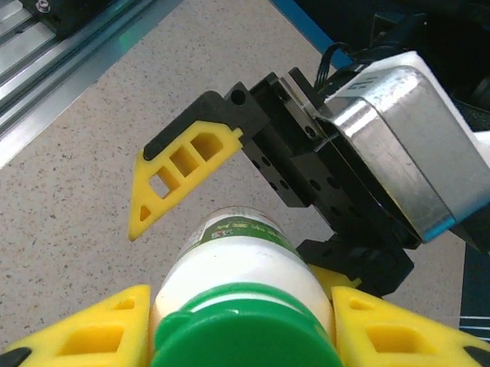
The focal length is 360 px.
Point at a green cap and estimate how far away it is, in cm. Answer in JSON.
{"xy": [251, 344], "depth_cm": 6.4}
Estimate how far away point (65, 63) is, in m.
0.391
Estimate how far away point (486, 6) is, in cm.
13.5
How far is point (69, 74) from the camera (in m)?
0.389
